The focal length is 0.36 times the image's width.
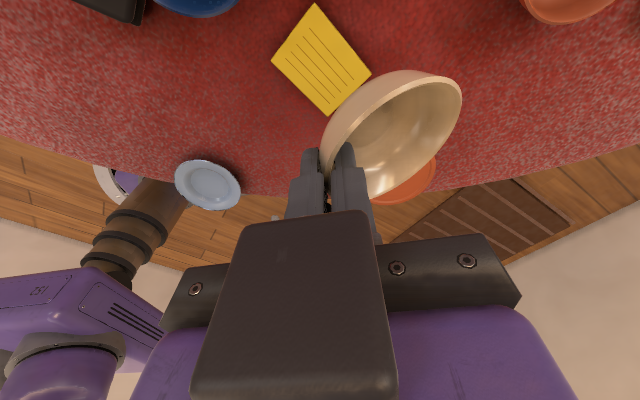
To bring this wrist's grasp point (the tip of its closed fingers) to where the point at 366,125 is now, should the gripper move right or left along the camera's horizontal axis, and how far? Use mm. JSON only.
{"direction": "right", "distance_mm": 23}

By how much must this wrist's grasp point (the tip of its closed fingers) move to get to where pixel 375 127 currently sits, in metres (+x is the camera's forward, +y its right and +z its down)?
(0.004, 0.030, -0.024)

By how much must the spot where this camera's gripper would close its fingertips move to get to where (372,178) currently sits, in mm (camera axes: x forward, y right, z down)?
(24, 32, 7)

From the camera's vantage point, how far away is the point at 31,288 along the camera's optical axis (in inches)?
16.63

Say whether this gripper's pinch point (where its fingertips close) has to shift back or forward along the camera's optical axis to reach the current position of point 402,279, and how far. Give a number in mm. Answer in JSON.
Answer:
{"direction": "back", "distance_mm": 92}

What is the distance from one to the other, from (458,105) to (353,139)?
61 mm

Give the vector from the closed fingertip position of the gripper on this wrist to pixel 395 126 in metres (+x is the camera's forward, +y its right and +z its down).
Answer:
(0.010, 0.045, -0.027)

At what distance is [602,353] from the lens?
1256mm

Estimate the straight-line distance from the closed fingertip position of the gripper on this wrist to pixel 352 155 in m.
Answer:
0.026

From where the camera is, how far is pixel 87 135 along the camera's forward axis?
337 millimetres

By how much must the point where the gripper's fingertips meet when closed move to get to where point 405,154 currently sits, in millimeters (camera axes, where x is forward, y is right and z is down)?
(21, 55, -10)

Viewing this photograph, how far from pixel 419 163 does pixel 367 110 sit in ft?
0.277

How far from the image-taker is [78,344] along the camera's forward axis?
40.9 cm

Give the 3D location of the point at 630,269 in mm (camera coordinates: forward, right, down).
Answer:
(1293, 1637, 366)

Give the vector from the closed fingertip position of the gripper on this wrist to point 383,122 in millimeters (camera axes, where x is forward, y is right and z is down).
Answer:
(4, 35, -28)

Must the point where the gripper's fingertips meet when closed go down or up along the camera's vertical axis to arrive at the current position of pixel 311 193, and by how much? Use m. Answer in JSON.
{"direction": "down", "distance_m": 0.020}

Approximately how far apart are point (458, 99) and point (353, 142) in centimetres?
6.3

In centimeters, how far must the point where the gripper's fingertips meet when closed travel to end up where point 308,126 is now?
18.4

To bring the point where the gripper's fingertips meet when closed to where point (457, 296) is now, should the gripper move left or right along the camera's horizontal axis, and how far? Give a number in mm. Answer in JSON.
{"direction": "right", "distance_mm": 26}

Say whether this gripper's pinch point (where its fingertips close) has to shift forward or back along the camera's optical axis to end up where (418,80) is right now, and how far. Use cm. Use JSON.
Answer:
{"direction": "back", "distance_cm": 5.0}
